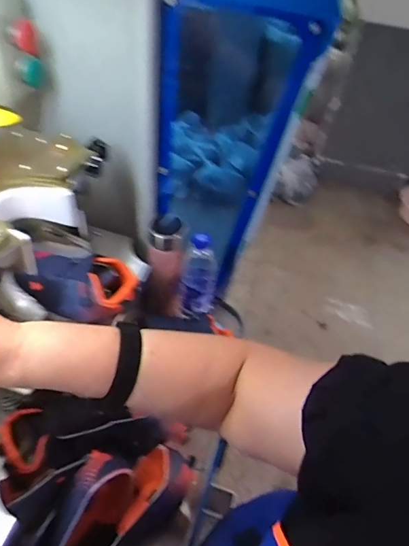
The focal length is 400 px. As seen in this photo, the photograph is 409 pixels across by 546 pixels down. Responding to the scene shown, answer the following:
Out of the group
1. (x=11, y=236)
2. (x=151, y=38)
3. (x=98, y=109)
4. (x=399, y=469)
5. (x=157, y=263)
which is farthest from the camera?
(x=157, y=263)

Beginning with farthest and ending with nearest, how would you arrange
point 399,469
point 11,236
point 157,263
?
1. point 157,263
2. point 11,236
3. point 399,469

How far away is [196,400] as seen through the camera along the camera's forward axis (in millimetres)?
360

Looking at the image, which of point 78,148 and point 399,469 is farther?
point 78,148

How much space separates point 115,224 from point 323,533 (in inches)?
23.73

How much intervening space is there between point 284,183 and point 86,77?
83.65 inches

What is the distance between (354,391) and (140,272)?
17.73 inches

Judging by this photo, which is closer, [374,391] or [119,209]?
[374,391]

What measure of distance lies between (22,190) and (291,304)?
168.3 centimetres

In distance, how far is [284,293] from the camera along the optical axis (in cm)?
203.7

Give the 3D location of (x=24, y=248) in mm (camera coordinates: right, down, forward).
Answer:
(-213, -29, 468)

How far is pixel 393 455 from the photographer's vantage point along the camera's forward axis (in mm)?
267

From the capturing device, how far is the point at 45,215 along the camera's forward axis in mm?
541

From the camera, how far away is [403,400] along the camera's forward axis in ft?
0.876

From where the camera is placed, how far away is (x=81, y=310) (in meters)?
0.535

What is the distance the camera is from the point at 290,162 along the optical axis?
260.0cm

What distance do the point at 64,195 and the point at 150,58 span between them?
0.215 meters

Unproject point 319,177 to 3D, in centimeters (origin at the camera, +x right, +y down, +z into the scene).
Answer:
(79.6, -66.3, 276.8)

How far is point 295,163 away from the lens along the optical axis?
8.623 feet

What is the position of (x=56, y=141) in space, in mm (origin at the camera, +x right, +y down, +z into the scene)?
(-210, -187, 563)

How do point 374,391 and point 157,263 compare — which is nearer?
point 374,391

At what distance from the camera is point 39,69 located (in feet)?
1.856

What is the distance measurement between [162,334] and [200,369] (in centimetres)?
5.8
